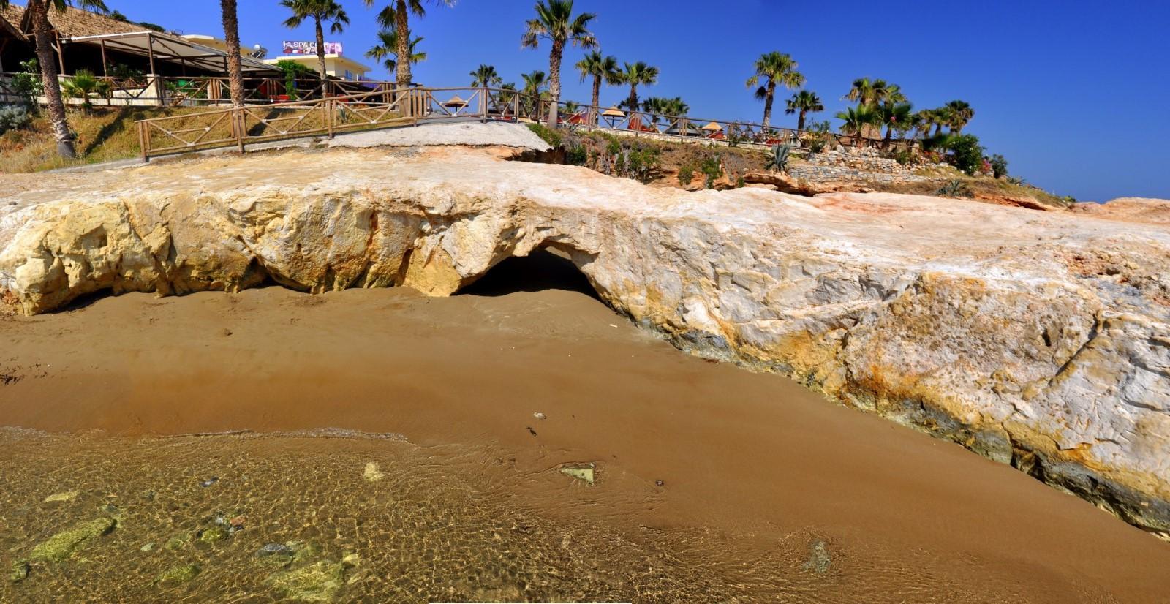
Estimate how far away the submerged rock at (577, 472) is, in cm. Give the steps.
Edges: (559, 470), (595, 470)
True size ≈ 34.4 cm
Apparent size = 595 − 559 = 36 px
Focal length ≈ 560 px
Depth = focal length × true size / apparent size = 560 × 34.4 / 36 = 535.1 cm
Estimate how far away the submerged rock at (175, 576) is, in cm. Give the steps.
Edges: (155, 582), (201, 568)
True size ≈ 34.4 cm
Apparent size = √((201 − 155)² + (582 − 568)²) = 48 px
Depth = focal length × true size / apparent size = 560 × 34.4 / 48 = 401.3 cm
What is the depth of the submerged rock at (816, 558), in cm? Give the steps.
Edges: (817, 538), (817, 573)
True size ≈ 26.2 cm
Apparent size = 573 − 538 = 35 px
Depth = focal length × true size / apparent size = 560 × 26.2 / 35 = 419.2 cm
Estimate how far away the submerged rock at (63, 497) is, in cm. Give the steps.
Edges: (44, 498), (77, 495)
True size ≈ 28.0 cm
Apparent size = √((77 − 44)² + (498 − 495)²) = 33 px
Depth = focal length × true size / apparent size = 560 × 28.0 / 33 = 475.2 cm
